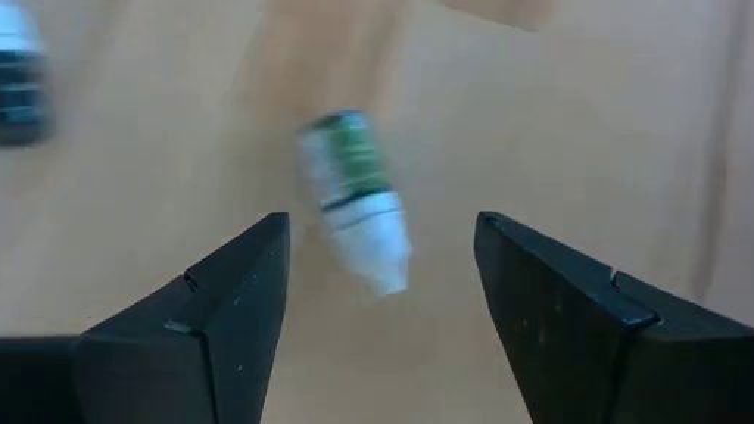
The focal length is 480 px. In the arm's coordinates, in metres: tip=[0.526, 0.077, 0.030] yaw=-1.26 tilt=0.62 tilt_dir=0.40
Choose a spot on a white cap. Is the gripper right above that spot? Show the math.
White cap: at (373, 242)
Where the gripper would land: (392, 245)
Gap right in the image ≈ -0.005 m
Gap up in the image ≈ 0.001 m
Image right, in the arm's axes = (cos(yaw), sin(yaw)) = (cos(-1.26), sin(-1.26)) = (0.306, -0.952)
Image up, in the arm's axes = (-sin(yaw), cos(yaw)) = (0.952, 0.306)
Move = gap right * image right + gap up * image up = -0.005 * (0.306, -0.952) + 0.001 * (0.952, 0.306) = (-0.001, 0.005) m
New position = tip + move = (0.526, 0.077) + (-0.001, 0.005) = (0.525, 0.082) m
Distance to move = sqrt((-0.001)^2 + 0.005^2) = 0.005 m
Lined up (within 0.02 m)? 0.005 < 0.02, so yes
